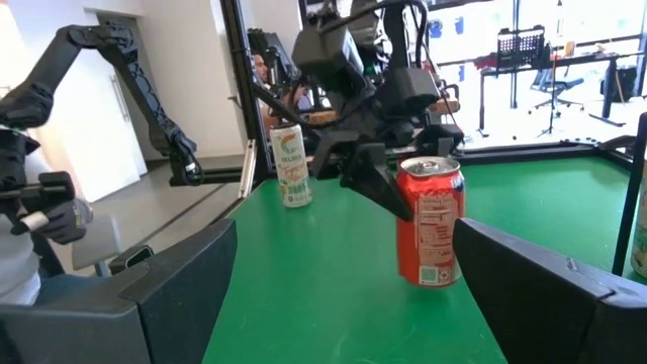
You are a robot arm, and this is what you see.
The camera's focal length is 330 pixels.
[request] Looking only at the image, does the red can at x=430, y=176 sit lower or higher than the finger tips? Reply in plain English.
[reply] The red can at x=430, y=176 is higher in the image.
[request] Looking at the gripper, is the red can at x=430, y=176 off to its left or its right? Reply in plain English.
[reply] Relative to the end effector, the red can at x=430, y=176 falls on the right.
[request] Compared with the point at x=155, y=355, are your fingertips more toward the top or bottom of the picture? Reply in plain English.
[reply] The fingertips are closer to the top edge than the point at x=155, y=355.
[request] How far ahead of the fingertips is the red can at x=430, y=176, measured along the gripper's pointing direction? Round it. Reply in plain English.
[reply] Ignoring sideways offset, the red can at x=430, y=176 is ahead of the fingertips along the gripper's pointing direction by 18 cm.
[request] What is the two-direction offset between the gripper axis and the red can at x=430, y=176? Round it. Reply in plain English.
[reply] Aligning the claw with the red can at x=430, y=176 in gripper coordinates takes 8 cm to the right and 4 cm down.
